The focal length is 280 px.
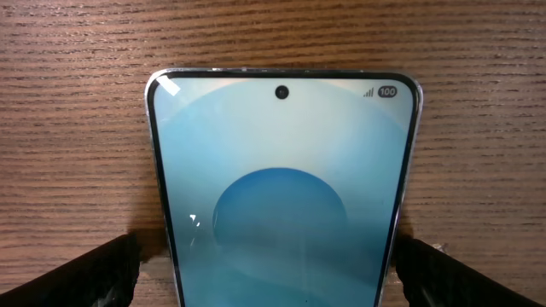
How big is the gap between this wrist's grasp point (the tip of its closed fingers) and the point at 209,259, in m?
0.021

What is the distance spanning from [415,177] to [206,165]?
0.215 ft

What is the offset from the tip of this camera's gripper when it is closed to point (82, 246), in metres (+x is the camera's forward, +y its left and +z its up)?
(0.003, 0.068, 0.001)

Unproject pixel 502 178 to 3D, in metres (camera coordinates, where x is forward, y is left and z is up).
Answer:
(0.088, -0.074, -0.008)

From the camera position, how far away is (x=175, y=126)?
78 millimetres

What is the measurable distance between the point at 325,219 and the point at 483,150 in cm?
5.3

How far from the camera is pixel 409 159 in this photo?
83mm

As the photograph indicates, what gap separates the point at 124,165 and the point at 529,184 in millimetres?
130

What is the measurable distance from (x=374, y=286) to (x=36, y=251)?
12.3cm

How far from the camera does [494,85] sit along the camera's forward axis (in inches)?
3.06

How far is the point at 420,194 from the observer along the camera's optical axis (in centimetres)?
9.0

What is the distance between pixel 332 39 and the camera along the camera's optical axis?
2.89 inches

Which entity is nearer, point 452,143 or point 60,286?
point 60,286

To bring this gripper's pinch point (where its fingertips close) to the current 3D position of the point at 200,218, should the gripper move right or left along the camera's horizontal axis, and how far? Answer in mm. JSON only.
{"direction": "left", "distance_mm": 23}

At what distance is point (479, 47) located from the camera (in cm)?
7.4

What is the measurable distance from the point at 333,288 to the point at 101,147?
9.2 cm

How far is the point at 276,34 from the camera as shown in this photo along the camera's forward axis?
0.239 ft

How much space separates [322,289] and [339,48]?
0.082 meters

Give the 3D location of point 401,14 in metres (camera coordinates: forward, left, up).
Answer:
(0.071, -0.033, 0.036)

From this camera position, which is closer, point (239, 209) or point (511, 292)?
point (511, 292)

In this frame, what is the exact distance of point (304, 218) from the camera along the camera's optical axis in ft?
0.293

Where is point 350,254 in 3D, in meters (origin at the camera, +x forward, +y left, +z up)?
(0.095, -0.026, -0.034)

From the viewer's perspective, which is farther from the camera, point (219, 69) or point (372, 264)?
point (372, 264)

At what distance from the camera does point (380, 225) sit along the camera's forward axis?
91 mm
